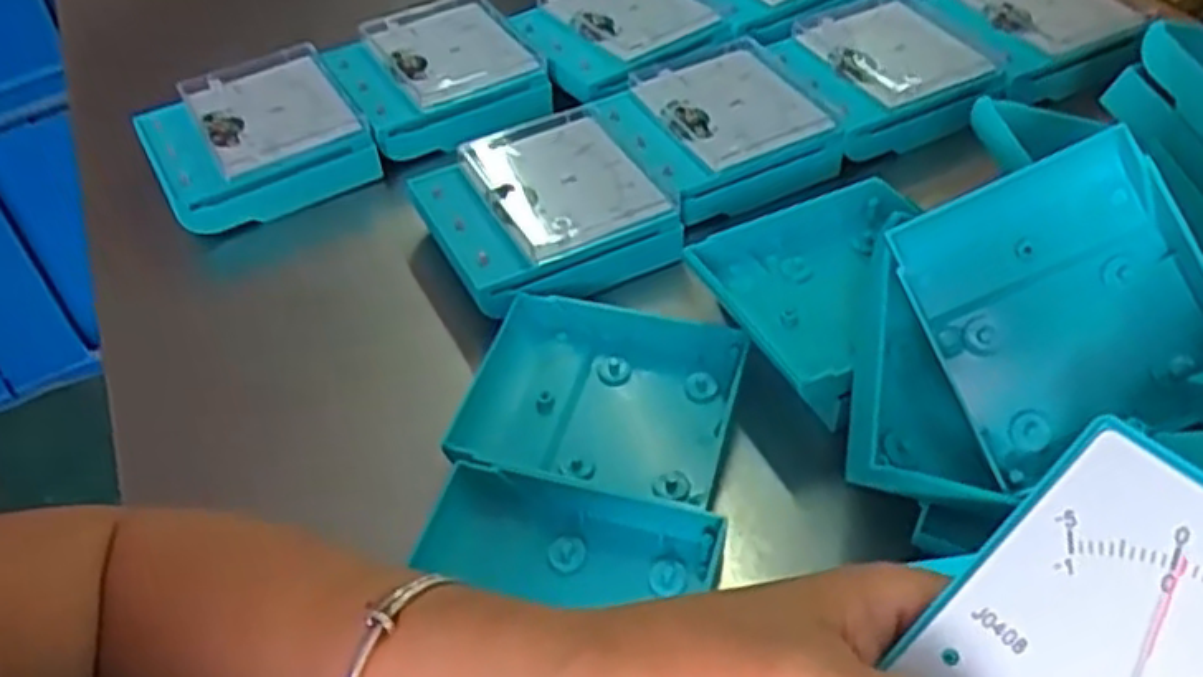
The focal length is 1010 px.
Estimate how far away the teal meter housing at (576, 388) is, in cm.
45.6
